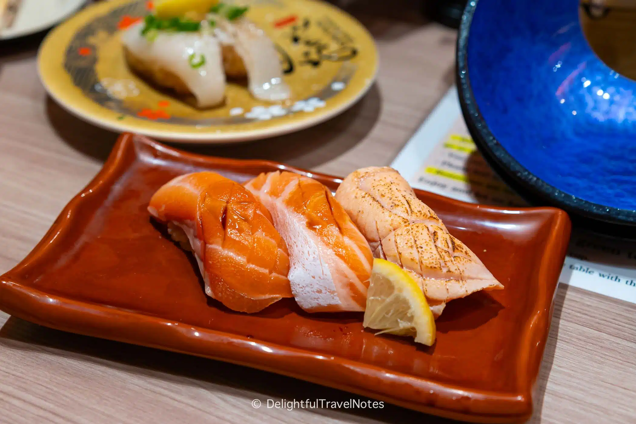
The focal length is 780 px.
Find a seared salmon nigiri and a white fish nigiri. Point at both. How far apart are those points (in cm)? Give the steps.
Seared salmon nigiri: at (412, 236), depth ≈ 28.6 cm
White fish nigiri: at (180, 61), depth ≈ 39.4 cm
Gap across the image ≈ 13.4 cm
Depth gap = 39.4 − 28.6 = 10.8 cm
Total distance = √(gap across the image² + depth gap²) = √(13.4² + 10.8²) = 17.2 cm
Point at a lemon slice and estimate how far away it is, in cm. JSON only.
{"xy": [397, 304], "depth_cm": 27.5}
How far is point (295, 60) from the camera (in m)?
0.436
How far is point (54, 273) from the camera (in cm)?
29.4
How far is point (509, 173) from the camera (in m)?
0.324
